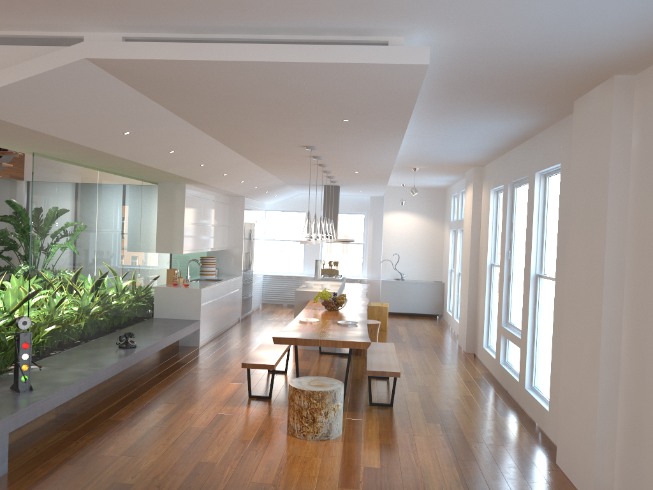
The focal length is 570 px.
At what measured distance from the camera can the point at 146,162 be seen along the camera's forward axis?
220 inches

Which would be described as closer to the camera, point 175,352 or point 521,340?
point 521,340

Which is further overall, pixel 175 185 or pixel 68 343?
pixel 175 185

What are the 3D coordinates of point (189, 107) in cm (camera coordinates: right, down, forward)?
(-100, -100, 410)

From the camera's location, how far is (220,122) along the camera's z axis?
4.61 meters

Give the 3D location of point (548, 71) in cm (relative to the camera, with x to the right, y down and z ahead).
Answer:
(137, -107, 349)

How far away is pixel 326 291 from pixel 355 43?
14.1 ft

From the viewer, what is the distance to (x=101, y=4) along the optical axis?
271 centimetres

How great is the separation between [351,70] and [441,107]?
1.75 m

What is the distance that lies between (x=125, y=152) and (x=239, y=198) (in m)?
5.36

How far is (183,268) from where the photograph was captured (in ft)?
30.1

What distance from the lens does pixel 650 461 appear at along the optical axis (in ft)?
10.2

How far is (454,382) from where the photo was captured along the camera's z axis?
21.4 feet

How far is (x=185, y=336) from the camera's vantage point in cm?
793

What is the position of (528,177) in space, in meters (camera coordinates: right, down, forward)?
(2.13, -0.71, 5.97)

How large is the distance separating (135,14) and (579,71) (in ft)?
8.48

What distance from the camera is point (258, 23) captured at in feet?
9.43

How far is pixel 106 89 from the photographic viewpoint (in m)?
3.48

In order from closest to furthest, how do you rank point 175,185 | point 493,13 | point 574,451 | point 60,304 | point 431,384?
point 493,13 < point 574,451 < point 60,304 < point 431,384 < point 175,185

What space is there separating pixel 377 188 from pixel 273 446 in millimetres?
6776

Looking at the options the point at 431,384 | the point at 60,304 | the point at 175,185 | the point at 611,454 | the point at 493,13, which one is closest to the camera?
the point at 493,13

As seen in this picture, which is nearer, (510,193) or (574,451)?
(574,451)

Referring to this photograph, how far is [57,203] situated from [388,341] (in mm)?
5345
